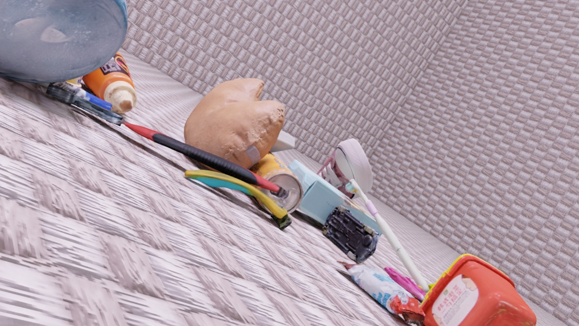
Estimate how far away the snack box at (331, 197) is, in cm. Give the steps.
Edges: (287, 166), (380, 234)
Physical span ~ 17.4 cm
Span in the image = sqrt((380 - 287)**2 + (234 - 166)**2) = 115 px
Focal length ~ 540 px
Depth = focal length * physical span / span in the image = 540 * 17.4 / 115 = 81.7 cm
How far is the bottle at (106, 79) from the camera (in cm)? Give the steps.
Edges: (99, 67), (130, 110)
Physical span ~ 7.3 cm
Span in the image = sqrt((130 - 99)**2 + (110 - 67)**2) = 53 px
Depth = focal length * physical span / span in the image = 540 * 7.3 / 53 = 74.4 cm
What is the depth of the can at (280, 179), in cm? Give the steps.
Edges: (255, 163), (299, 204)
Physical span ~ 8.0 cm
Span in the image = sqrt((299 - 255)**2 + (204 - 163)**2) = 60 px
Depth = focal length * physical span / span in the image = 540 * 8.0 / 60 = 72.0 cm
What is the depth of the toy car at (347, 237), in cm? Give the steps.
Edges: (328, 215), (373, 254)
Physical span ~ 7.9 cm
Span in the image = sqrt((373 - 328)**2 + (254 - 215)**2) = 60 px
Depth = focal length * physical span / span in the image = 540 * 7.9 / 60 = 71.1 cm
